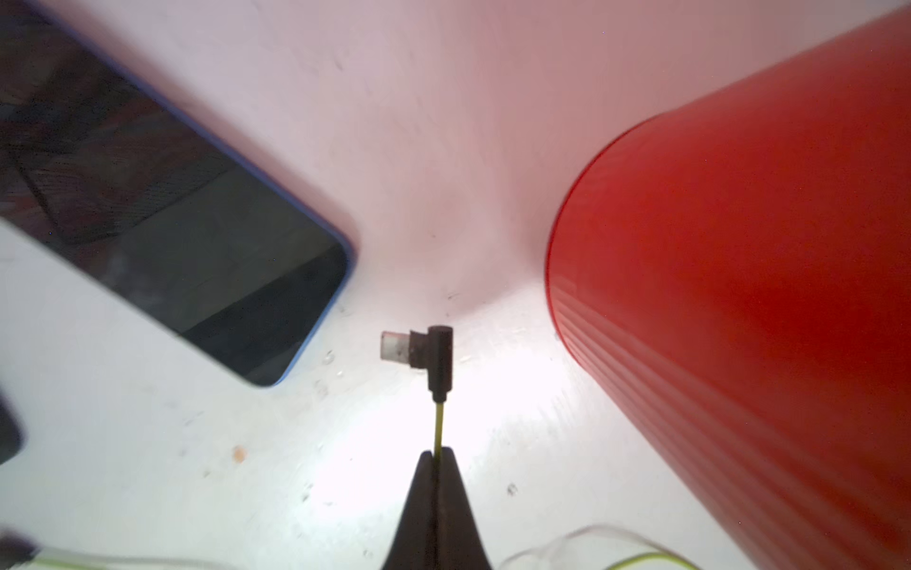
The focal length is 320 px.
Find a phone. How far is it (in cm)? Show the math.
Position in the image: (121, 186)
Endpoints: (83, 270), (187, 124)
Size in pixels = √((187 - 83)² + (270 - 124)²) = 179 px
Real size ≈ 7.1 cm
Distance = focal length × real size / size in pixels = 320 × 7.1 / 179 = 12.7 cm
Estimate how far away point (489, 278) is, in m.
0.129
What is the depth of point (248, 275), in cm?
12.6
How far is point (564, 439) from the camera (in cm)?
14.3
